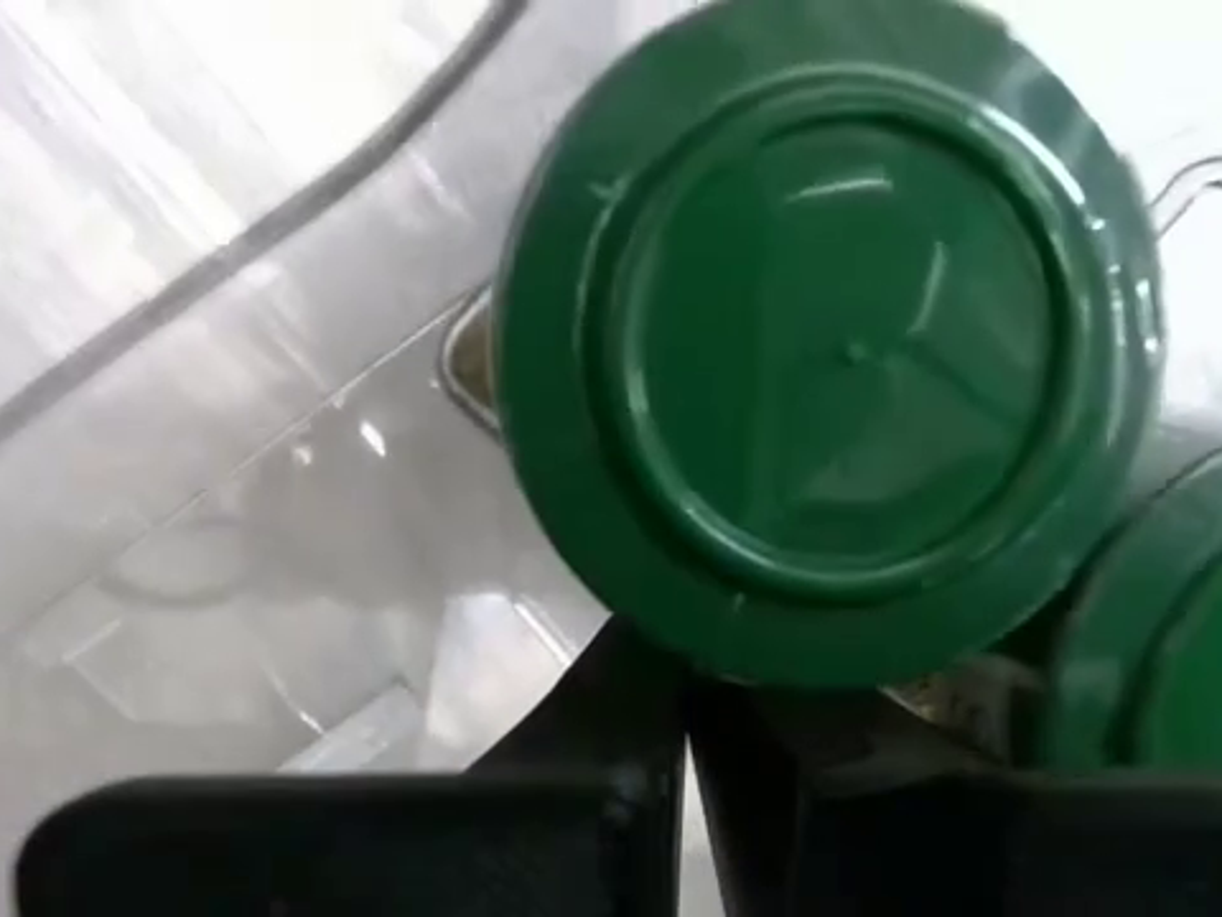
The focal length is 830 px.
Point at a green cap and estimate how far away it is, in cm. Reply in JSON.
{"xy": [831, 347], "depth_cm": 7.4}
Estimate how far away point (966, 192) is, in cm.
7.4
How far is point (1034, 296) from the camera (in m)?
0.07
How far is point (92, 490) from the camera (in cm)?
15.2
